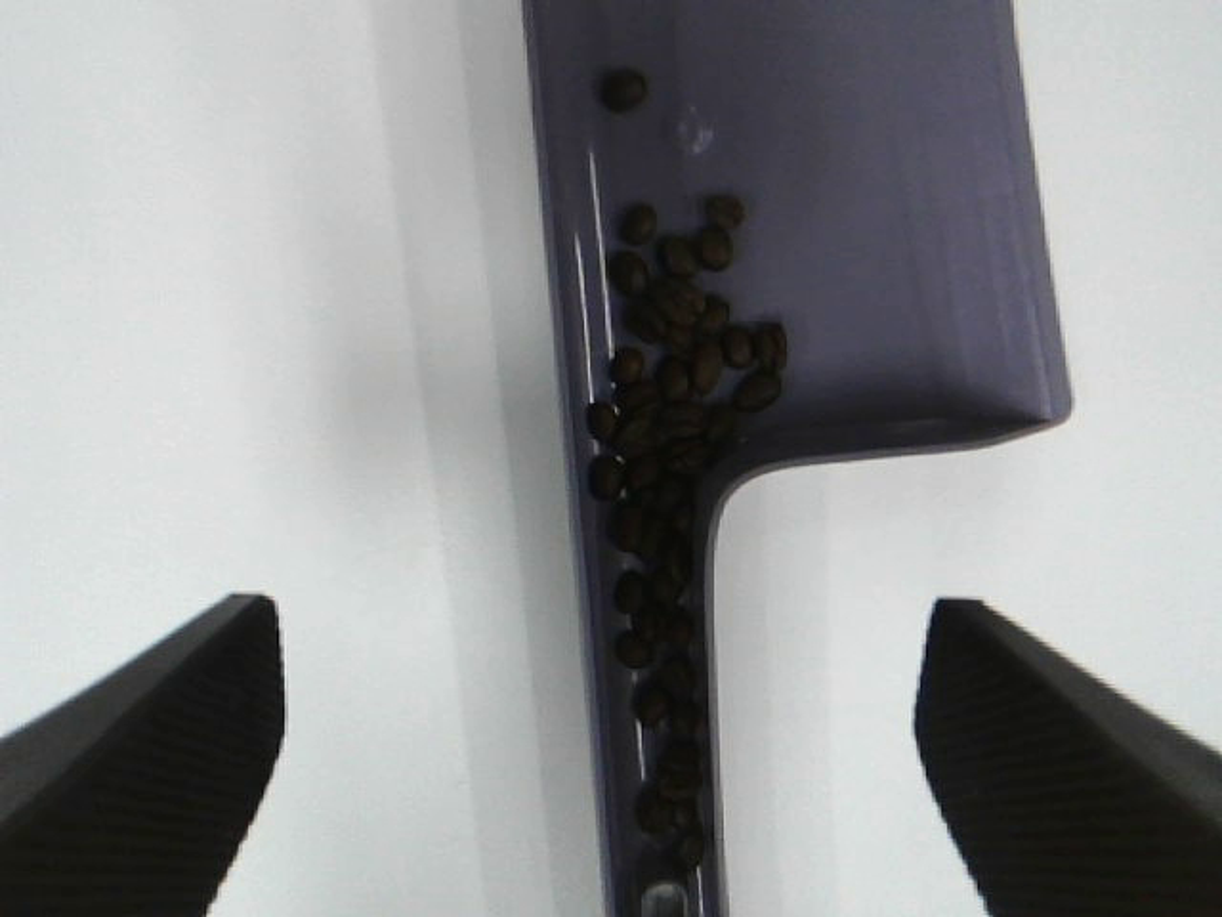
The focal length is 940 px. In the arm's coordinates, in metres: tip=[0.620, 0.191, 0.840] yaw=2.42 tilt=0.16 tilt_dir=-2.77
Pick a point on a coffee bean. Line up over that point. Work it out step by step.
Coffee bean: at (669, 409)
Where the gripper would land: (563, 429)
Error right in the picture ≈ 0.027 m
Error up in the picture ≈ 0.007 m
Picture right, in the arm's axes = (cos(yaw), sin(yaw)) = (cos(2.42), sin(2.42)) = (-0.751, 0.661)
Picture up, in the arm's axes = (-sin(yaw), cos(yaw)) = (-0.661, -0.751)
Move = error right × picture right + error up × picture up = 0.027 × (-0.751, 0.661) + 0.007 × (-0.661, -0.751) = (-0.025, 0.013) m
Goal = tip + move = (0.620, 0.191) + (-0.025, 0.013) = (0.595, 0.204) m
Distance to move = √((-0.025)² + 0.013²) = 0.028 m
Lined up before moving (within 0.02 m)? 0.028 ≥ 0.02, so no
